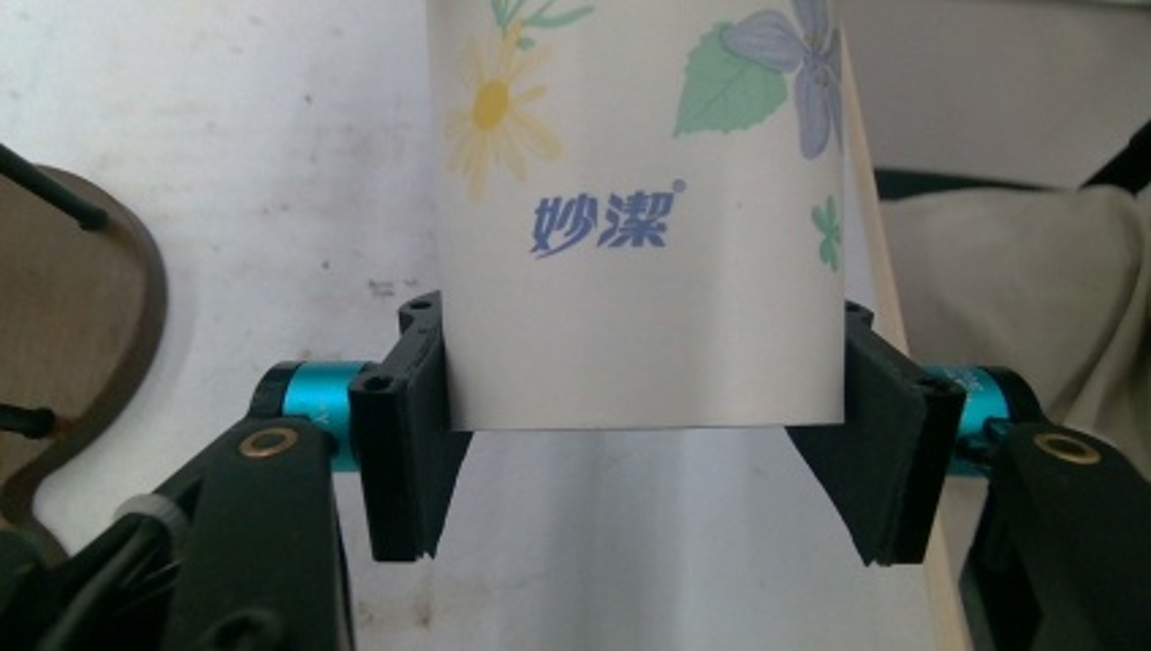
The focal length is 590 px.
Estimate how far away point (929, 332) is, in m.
0.349
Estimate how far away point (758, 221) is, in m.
0.059
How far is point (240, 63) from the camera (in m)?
0.221
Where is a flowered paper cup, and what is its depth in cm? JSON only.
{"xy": [642, 153], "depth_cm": 5.7}
